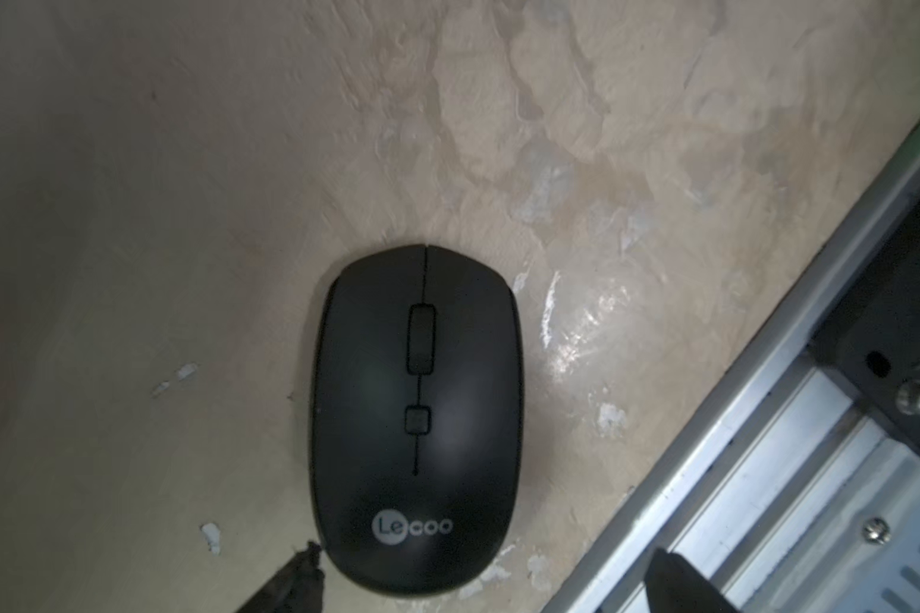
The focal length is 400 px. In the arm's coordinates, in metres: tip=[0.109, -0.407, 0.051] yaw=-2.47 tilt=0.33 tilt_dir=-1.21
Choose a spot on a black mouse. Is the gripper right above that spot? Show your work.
Black mouse: pixel (418, 370)
Spot straight below the gripper: (491, 542)
Gap right in the image: about -0.018 m
Gap up in the image: about 0.044 m
Image right, in the arm's axes = (cos(yaw), sin(yaw)) = (cos(-2.47), sin(-2.47)) = (-0.783, -0.622)
Image up, in the arm's axes = (-sin(yaw), cos(yaw)) = (0.622, -0.783)
Move = gap right * image right + gap up * image up = -0.018 * (-0.783, -0.622) + 0.044 * (0.622, -0.783) = (0.041, -0.023) m
New position = tip + move = (0.109, -0.407) + (0.041, -0.023) = (0.150, -0.430) m
Distance to move = sqrt(0.041^2 + (-0.023)^2) = 0.047 m
Lined up (within 0.02 m)? 0.047 >= 0.02, so no
